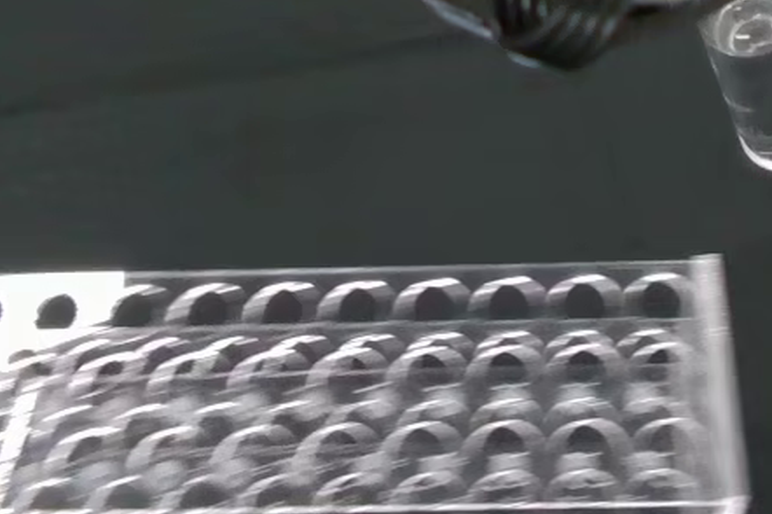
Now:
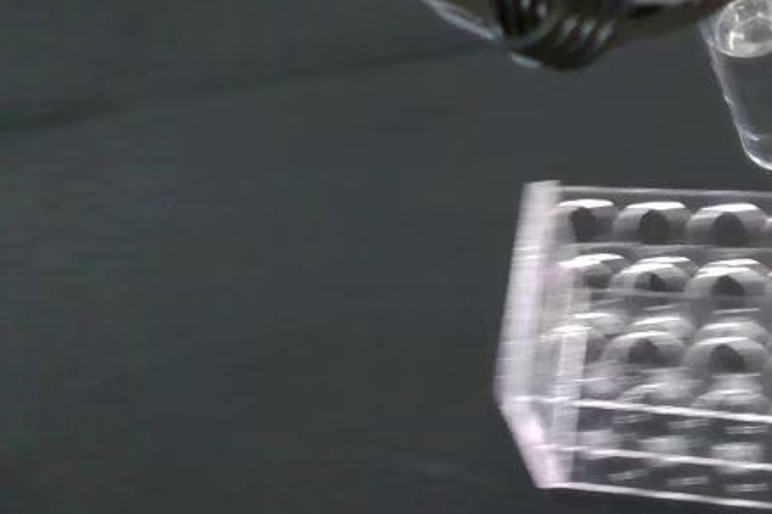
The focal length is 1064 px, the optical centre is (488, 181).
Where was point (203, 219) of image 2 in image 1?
out of view
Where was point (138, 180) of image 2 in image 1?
out of view
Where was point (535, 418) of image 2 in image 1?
out of view
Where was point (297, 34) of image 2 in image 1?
out of view
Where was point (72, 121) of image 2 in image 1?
out of view
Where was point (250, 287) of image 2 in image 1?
out of view
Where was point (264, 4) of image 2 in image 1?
out of view
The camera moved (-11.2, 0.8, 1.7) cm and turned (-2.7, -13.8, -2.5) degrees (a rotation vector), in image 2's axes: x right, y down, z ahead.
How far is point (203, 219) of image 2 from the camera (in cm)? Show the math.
Same point in image 1: out of view, so can't triangulate
Depth by eye: about 47.7 cm
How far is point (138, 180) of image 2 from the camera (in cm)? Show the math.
Same point in image 1: out of view, so can't triangulate
Depth by eye: about 49.8 cm
